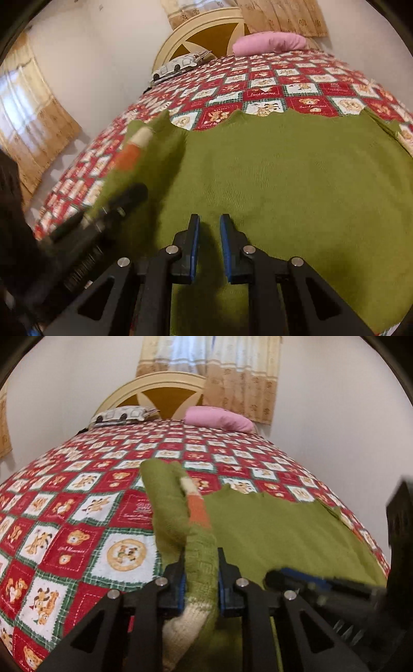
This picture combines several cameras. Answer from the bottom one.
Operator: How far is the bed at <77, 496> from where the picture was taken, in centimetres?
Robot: 24.9 cm.
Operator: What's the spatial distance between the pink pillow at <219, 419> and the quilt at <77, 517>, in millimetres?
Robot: 1094 mm.
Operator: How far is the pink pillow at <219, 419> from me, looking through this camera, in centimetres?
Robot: 99.2 cm.
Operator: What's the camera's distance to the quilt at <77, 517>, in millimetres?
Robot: 204 mm.
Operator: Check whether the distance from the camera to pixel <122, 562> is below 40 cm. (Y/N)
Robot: Y.
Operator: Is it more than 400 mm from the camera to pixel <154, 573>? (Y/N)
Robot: N.
